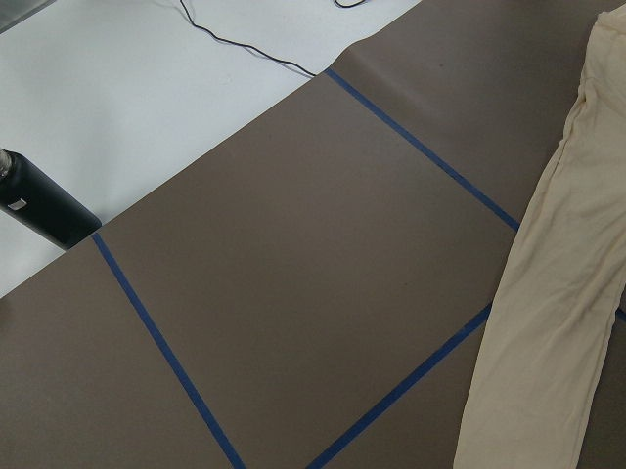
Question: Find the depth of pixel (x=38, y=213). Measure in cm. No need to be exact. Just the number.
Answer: 60

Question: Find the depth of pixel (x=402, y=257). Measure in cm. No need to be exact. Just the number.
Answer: 53

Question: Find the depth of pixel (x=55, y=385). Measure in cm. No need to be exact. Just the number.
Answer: 52

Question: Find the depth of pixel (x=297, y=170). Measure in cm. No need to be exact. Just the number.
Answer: 60

